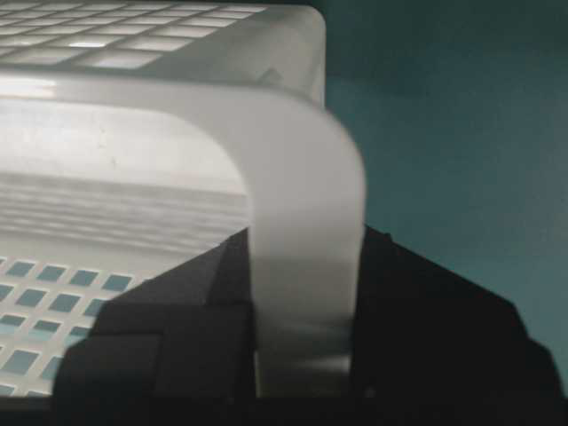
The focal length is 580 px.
> So how far away from us is the surface at x=268, y=152 in this picture in cm?
9.6 cm
> The surface at x=557, y=70 — depth in cm?
17.8 cm
> Is the surface at x=321, y=283 set back farther from the camera than the surface at x=97, y=262? Answer yes or no.
No
> How far is the surface at x=97, y=262 from the surface at x=557, y=70 in cm?
19.0 cm
> Is the surface at x=351, y=210 nearer to the camera than the surface at x=108, y=123, or the other way round?
The surface at x=351, y=210
> dist the surface at x=321, y=283 to the surface at x=423, y=240 in cm?
12.7 cm
